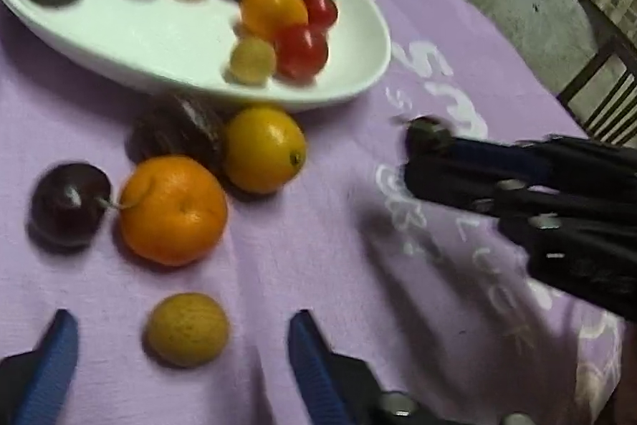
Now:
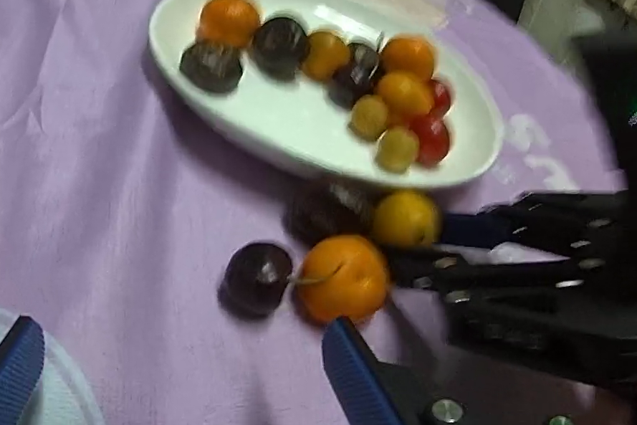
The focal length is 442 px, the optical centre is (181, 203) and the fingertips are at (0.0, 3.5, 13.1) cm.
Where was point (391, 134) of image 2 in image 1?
[244, 41]
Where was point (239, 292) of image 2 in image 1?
[42, 220]
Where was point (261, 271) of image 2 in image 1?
[64, 194]
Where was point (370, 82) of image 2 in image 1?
out of view
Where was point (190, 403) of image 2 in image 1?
out of view
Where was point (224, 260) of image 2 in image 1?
[31, 185]
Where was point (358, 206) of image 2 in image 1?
[207, 124]
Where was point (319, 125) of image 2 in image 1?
[173, 38]
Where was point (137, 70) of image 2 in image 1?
out of view
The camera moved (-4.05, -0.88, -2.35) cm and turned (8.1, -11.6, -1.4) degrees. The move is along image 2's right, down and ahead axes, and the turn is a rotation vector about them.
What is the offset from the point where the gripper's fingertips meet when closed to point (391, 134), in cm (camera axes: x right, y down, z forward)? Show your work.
In image 1: (244, 41)
Lens distortion: too large to triangulate
Depth ≈ 23.2 cm
Right of the camera ≈ 12.1 cm
Down from the camera ≈ -4.0 cm
From the fingertips = (right, down, depth) − fingertips = (12.1, -4.0, 23.2) − (0.0, 3.5, 13.1) = (12.1, -7.5, 10.1) cm
Between the fingers? no
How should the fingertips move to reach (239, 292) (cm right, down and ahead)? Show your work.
In image 1: (42, 220)
Lens distortion: small
With the camera's turn undone = (42, 220) rotated by (-8.1, 11.6, 1.4) degrees = (133, 279)
Disparity in x = 133 − 239 = -106 px
Pixels from centre = 133 − 181 = -48 px
Depth = (focal length × move right − pixels from centre × move ahead) / disparity = (442 × (-4.05) − (-48) × (-2.35)) / (-106) = (-1790.1 − 112.8) / (-106) = -1902.9 / (-106) = 18.0 cm
Right of the camera = (x − centre x) × depth / focal length = (239 − 181) × 18.0 / 442 = 2.4 cm
Down from the camera = (y − centre y) × depth / focal length = (292 − 203) × 18.0 / 442 = 3.6 cm
From the fingertips = (right, down, depth) − fingertips = (2.4, 3.6, 18.0) − (0.0, 3.5, 13.1) = (2.4, 0.1, 4.9) cm
Between the fingers? no
